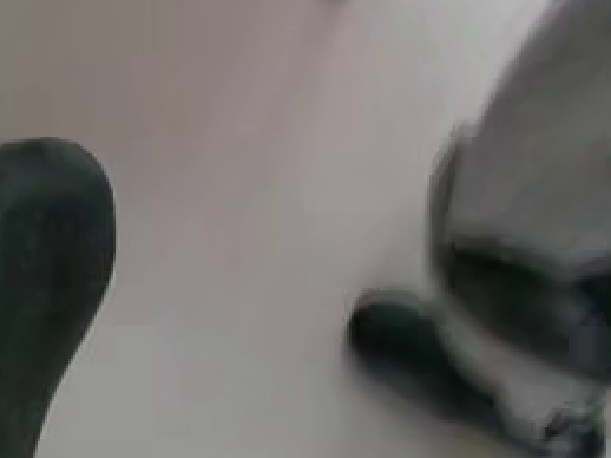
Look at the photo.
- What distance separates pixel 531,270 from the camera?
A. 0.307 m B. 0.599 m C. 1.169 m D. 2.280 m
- A
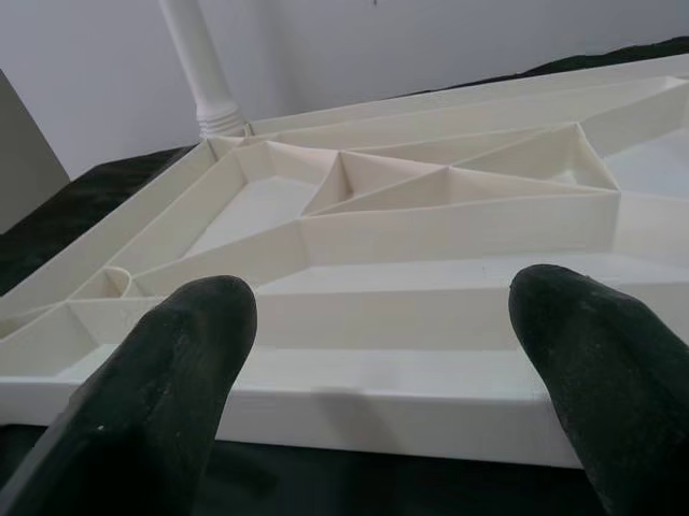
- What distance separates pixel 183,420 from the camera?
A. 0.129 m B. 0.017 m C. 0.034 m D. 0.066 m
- D
